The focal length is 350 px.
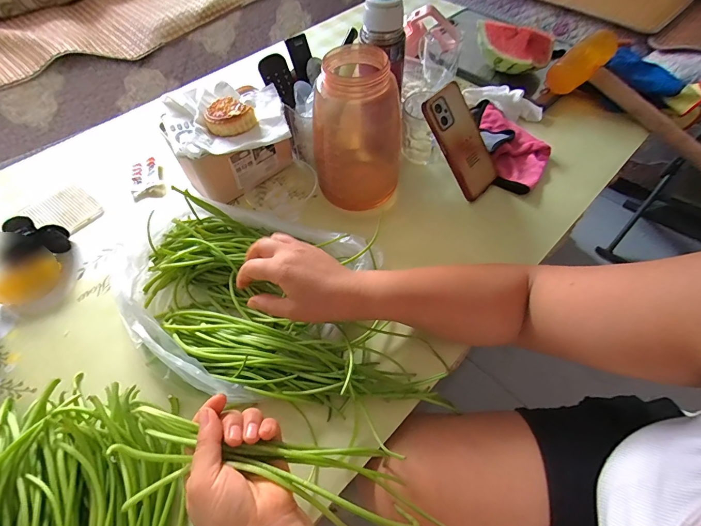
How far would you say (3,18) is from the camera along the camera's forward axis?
1142 mm

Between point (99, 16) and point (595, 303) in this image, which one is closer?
point (595, 303)

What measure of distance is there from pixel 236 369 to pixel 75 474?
16.3 cm

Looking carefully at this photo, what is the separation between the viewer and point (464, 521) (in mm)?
321

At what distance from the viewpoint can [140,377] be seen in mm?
403

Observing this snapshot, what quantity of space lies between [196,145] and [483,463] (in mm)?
494

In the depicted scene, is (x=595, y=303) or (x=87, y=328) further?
(x=87, y=328)

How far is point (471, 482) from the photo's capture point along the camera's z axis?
0.331 metres

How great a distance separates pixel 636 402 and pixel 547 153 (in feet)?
1.282

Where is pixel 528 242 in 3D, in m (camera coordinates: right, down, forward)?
(0.270, -0.032, 0.523)

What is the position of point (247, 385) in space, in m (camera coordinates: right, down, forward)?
(-0.110, 0.130, 0.366)

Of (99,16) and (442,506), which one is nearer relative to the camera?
(442,506)

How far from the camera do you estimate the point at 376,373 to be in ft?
1.226

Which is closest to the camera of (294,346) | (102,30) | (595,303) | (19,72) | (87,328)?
(595,303)

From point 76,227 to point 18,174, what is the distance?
25.0 cm

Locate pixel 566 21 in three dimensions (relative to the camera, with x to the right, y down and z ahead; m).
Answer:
(0.669, -0.748, 1.069)

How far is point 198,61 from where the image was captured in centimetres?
113.6

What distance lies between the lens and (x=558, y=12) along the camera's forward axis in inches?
41.30

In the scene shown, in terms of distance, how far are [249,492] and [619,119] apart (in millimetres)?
833

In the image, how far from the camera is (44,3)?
1155mm

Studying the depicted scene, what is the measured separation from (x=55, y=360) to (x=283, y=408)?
0.963ft

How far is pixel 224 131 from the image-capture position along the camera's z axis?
0.477 meters

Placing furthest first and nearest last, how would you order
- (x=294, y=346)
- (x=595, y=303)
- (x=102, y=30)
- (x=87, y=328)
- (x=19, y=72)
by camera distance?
(x=102, y=30), (x=19, y=72), (x=87, y=328), (x=294, y=346), (x=595, y=303)
